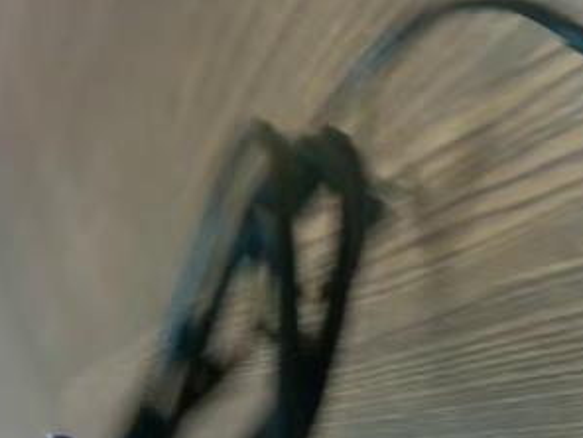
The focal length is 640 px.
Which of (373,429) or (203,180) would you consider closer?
(373,429)

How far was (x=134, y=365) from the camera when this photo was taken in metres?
0.638

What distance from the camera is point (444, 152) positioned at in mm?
255

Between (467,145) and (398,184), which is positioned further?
(398,184)

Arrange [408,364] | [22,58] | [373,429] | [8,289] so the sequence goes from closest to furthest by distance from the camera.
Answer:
1. [408,364]
2. [373,429]
3. [22,58]
4. [8,289]

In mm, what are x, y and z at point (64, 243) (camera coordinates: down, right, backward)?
(27, -232, -728)

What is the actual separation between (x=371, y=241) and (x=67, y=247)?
490 millimetres

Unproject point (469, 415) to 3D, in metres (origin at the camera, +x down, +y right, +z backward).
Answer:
(0.088, 0.080, -0.275)

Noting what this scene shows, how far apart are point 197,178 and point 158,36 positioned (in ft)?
0.311

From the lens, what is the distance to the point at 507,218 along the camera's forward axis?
235 millimetres

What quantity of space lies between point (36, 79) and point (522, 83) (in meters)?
0.564

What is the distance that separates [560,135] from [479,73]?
4.1 cm

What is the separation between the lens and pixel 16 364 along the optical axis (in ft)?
3.224

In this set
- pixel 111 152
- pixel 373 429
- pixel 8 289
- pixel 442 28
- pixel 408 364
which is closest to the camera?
pixel 442 28

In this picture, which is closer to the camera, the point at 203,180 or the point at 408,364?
the point at 408,364

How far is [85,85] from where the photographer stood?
570 mm

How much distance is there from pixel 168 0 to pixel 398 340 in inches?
10.07

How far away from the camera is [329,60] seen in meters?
0.302

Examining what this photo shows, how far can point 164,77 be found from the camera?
0.448m

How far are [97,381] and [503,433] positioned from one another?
58.2cm

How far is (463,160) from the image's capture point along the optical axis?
0.248m

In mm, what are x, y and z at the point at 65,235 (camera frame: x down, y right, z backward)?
(18, -226, -716)

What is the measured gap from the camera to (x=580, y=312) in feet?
0.710
